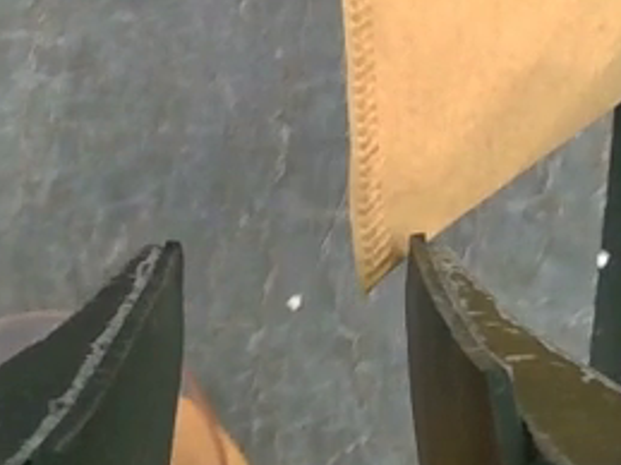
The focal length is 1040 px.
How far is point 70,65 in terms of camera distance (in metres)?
0.616

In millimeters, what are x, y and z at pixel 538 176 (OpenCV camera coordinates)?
(124, -32, 568)

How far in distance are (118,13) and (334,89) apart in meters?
0.146

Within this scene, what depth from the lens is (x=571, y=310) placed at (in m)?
0.534

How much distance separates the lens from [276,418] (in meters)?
0.518

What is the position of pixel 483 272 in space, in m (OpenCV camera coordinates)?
(0.090, 0.020, 0.544)

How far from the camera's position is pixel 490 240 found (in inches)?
21.78

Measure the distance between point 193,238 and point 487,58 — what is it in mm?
422

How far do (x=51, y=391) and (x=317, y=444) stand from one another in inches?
16.92

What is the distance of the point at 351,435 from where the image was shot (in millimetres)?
513

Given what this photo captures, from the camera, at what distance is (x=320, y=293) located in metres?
0.546

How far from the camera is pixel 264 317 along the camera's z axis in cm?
54.1

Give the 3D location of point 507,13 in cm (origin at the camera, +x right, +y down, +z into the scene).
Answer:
(2.9, -3.2, 15.0)

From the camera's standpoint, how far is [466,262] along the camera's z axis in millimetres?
547

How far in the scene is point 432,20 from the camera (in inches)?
5.46
